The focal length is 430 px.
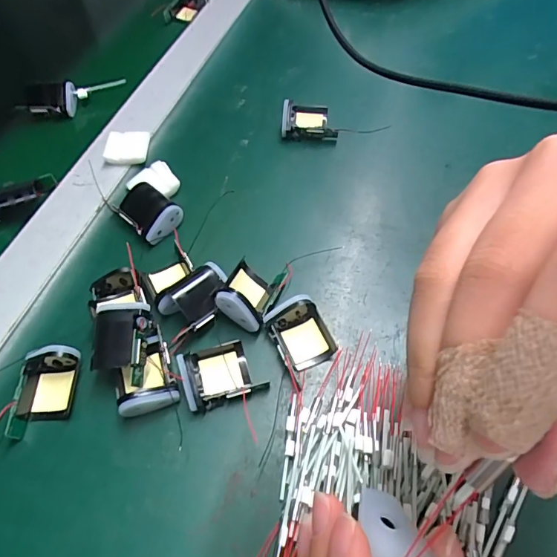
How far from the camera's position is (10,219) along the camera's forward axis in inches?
14.16

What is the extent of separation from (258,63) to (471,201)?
1.314ft

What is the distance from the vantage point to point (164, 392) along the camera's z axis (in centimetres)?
26.2

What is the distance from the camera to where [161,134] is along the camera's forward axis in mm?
401

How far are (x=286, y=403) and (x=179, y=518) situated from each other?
87 millimetres

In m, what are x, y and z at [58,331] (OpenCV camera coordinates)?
(-0.152, 0.037, 0.297)

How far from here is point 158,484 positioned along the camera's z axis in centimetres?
24.9

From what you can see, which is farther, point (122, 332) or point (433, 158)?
point (433, 158)

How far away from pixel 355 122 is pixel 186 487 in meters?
0.338

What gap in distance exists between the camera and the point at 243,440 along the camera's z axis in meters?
0.260

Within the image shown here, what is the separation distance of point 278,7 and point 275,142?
0.260 meters

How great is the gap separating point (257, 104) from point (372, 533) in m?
0.407

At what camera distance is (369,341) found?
0.291m

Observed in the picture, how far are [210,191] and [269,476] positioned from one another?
0.228 m

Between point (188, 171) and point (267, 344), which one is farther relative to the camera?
point (188, 171)

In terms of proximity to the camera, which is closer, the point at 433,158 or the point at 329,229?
the point at 329,229

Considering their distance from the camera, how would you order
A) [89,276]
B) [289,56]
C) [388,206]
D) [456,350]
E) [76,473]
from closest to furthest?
[456,350] < [76,473] < [89,276] < [388,206] < [289,56]

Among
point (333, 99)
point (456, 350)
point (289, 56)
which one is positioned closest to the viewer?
point (456, 350)

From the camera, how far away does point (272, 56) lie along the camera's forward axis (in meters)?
0.475

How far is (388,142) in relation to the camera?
394mm

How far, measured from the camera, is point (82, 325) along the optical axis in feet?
0.977

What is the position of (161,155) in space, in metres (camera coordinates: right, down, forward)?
(-0.104, -0.109, 0.382)

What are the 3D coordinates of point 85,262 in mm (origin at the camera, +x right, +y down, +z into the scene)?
(-147, -12, 327)
